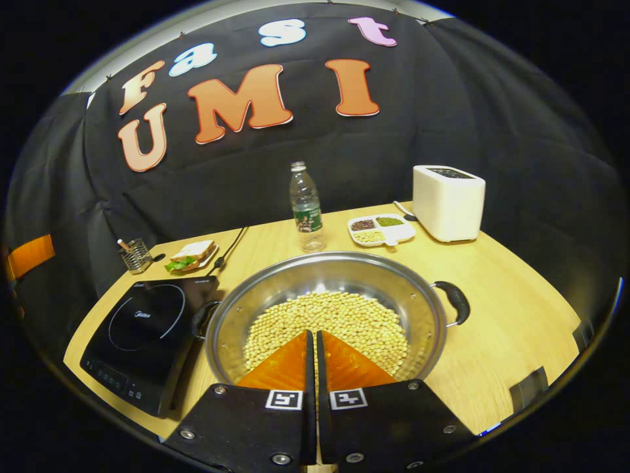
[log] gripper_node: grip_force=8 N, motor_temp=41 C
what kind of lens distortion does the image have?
strong fisheye curve with dark corners

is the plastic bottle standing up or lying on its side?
the bottle is standing upright.

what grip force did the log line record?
the log recorded a grip force of 8 N.

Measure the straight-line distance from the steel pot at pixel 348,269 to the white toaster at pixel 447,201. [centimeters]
Approx. 28.2 cm

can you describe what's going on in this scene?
a black gripper with orange fingers is over a big metal pan holding a layer of pale yellow beans on a light wood table. around it are a black cooktop, a sandwich, a wire mesh cup, a plastic bottle, a small sectioned dish and a white toaster. behind the table is a black cloth with colorful letters spelling fast umi.

